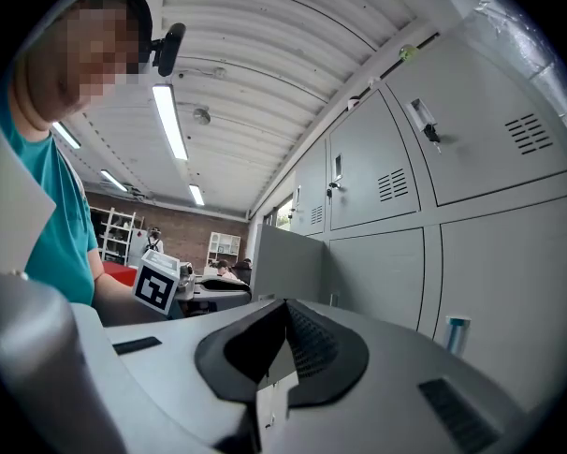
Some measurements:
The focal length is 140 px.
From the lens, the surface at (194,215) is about 4.451m away.
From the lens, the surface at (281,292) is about 0.302m away.
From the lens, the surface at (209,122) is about 1.166m away.
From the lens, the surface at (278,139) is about 1.856m away.
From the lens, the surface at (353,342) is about 0.046m away.
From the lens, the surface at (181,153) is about 1.641m away.
